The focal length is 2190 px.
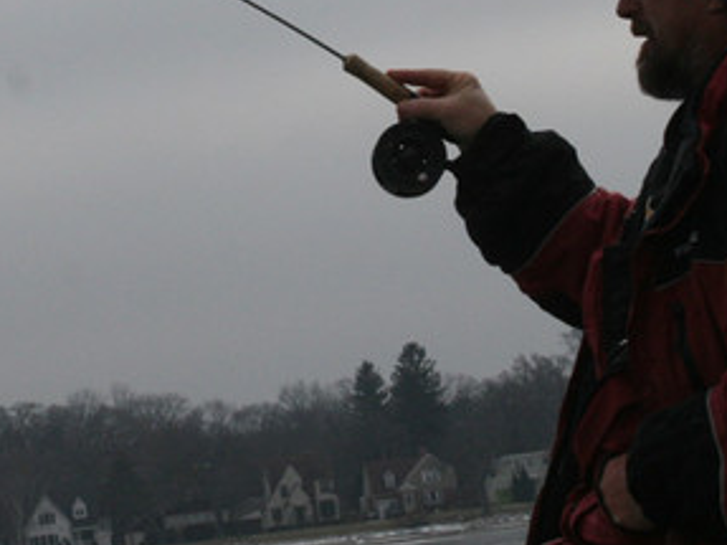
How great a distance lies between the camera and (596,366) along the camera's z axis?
3.88 metres

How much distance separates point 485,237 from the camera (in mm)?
4296

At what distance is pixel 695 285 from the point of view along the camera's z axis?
11.9 ft

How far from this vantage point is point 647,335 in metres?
3.74

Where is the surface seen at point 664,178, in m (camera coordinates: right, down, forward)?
(0.52, -0.16, 3.83)

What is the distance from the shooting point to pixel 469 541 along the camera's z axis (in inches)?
2040

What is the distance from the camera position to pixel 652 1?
3.80 meters

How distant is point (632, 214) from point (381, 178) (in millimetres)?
674

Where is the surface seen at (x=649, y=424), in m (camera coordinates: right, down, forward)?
(0.45, 0.24, 3.48)

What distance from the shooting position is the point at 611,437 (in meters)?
3.84

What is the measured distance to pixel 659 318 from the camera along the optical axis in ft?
12.2

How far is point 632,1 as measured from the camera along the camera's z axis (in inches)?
153

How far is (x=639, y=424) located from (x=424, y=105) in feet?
2.94

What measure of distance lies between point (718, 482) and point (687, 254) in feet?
1.57

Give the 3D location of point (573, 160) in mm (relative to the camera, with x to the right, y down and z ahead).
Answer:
(409, -218, 4309)
